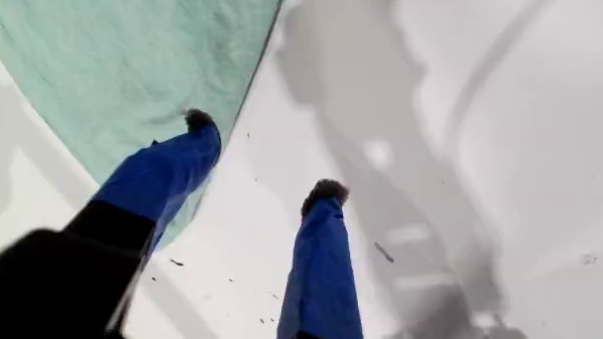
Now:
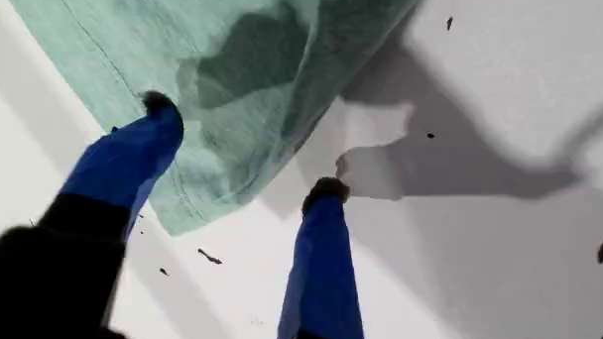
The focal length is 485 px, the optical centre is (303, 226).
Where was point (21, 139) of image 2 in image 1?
[59, 200]
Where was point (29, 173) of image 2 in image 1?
[63, 222]
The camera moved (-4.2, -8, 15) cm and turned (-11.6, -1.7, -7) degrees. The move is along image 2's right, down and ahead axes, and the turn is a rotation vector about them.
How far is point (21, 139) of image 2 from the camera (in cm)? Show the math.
Same point in image 1: (59, 200)
Lens distortion: small
Corrected for the turn = (59, 200) rotated by (11.6, 1.7, 7) degrees = (79, 70)
Disparity in y = 70 − 139 = -69 px
Pixels from centre = 70 − 226 = -156 px
Depth = (focal length × move down − pixels from centre × move ahead) / disparity = (485 × (-8) − (-156) × 15) / (-69) = (-3880 − (-2340)) / (-69) = -1540 / (-69) = 22.3 cm
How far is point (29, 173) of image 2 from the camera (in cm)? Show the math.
Same point in image 1: (63, 222)
Lens distortion: small
Corrected for the turn = (63, 222) rotated by (11.6, 1.7, 7) degrees = (82, 94)
Disparity in y = 94 − 173 = -79 px
Pixels from centre = 94 − 226 = -132 px
Depth = (focal length × move down − pixels from centre × move ahead) / disparity = (485 × (-8) − (-132) × 15) / (-79) = (-3880 − (-1980)) / (-79) = -1900 / (-79) = 24.1 cm
